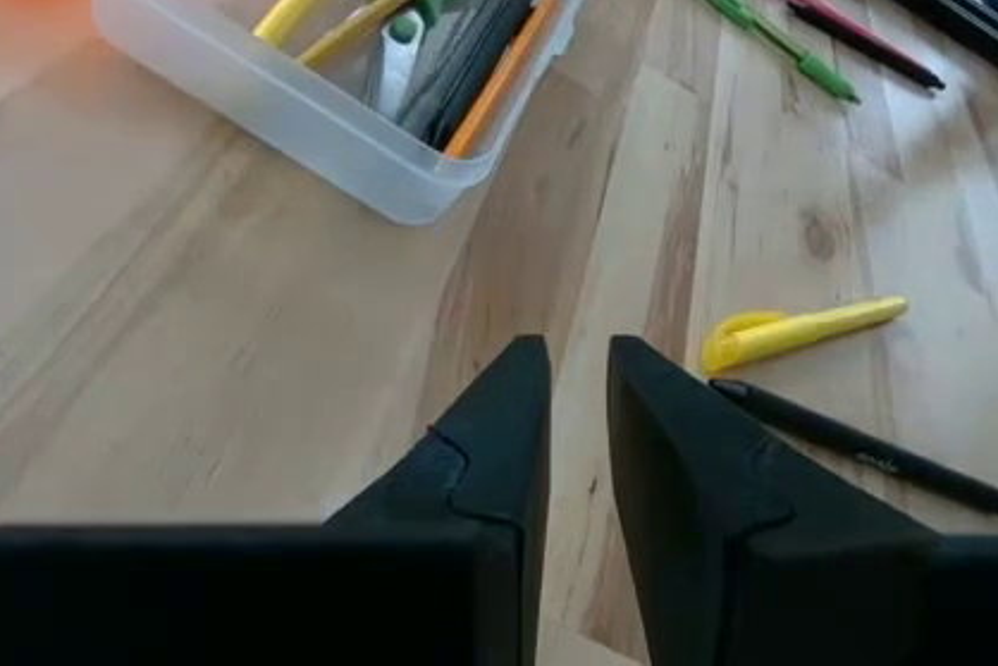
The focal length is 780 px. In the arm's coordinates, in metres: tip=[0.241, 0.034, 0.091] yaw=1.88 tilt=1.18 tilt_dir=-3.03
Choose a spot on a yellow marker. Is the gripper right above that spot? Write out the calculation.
Yellow marker: pixel (753, 335)
Going straight down, the gripper lands at: (374, 613)
Offset right in the image ≈ 0.125 m
Offset up in the image ≈ 0.112 m
Image right, in the arm's axes = (cos(yaw), sin(yaw)) = (cos(1.88), sin(1.88)) = (-0.304, 0.953)
Image up, in the arm's axes = (-sin(yaw), cos(yaw)) = (-0.953, -0.304)
Move = offset right × image right + offset up × image up = 0.125 × (-0.304, 0.953) + 0.112 × (-0.953, -0.304) = (-0.145, 0.085) m
New position = tip + move = (0.241, 0.034) + (-0.145, 0.085) = (0.096, 0.119) m
Distance to move = √((-0.145)² + 0.085²) = 0.168 m
Lined up (within 0.02 m)? 0.168 ≥ 0.02, so no
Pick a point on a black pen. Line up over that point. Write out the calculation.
Black pen: pixel (793, 418)
Going straight down, the gripper lands at: (374, 613)
Offset right in the image ≈ 0.141 m
Offset up in the image ≈ 0.085 m
Image right, in the arm's axes = (cos(yaw), sin(yaw)) = (cos(1.88), sin(1.88)) = (-0.304, 0.953)
Image up, in the arm's axes = (-sin(yaw), cos(yaw)) = (-0.953, -0.304)
Move = offset right × image right + offset up × image up = 0.141 × (-0.304, 0.953) + 0.085 × (-0.953, -0.304) = (-0.124, 0.109) m
New position = tip + move = (0.241, 0.034) + (-0.124, 0.109) = (0.117, 0.143) m
Distance to move = √((-0.124)² + 0.109²) = 0.165 m
Lined up before the move (within 0.02 m)? 0.165 ≥ 0.02, so no
